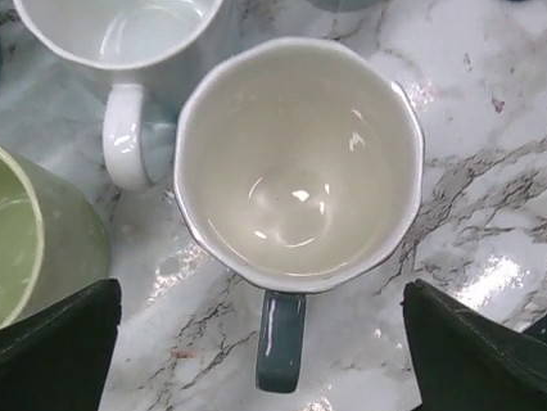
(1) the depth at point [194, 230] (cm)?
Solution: roughly 15.5 cm
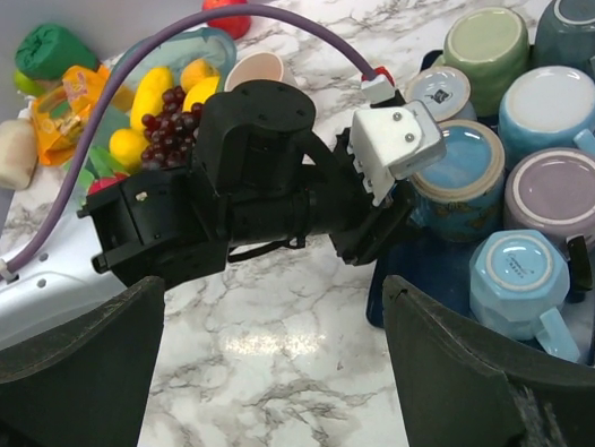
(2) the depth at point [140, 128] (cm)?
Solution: roughly 71.8 cm
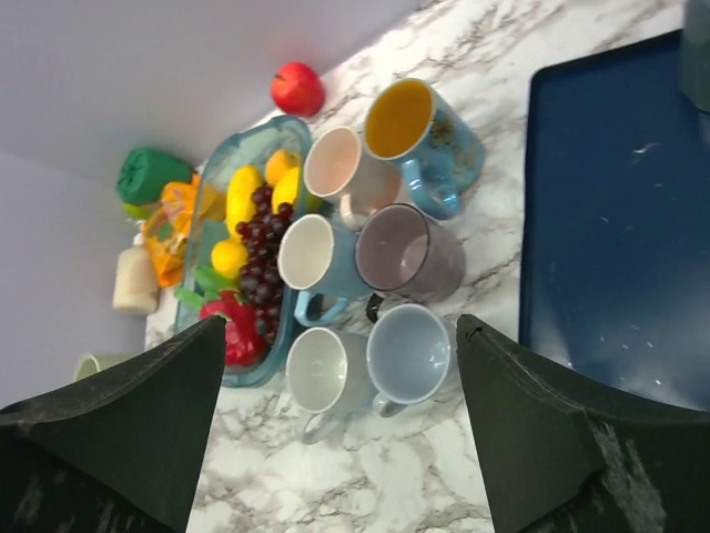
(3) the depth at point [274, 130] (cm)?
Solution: roughly 62.6 cm
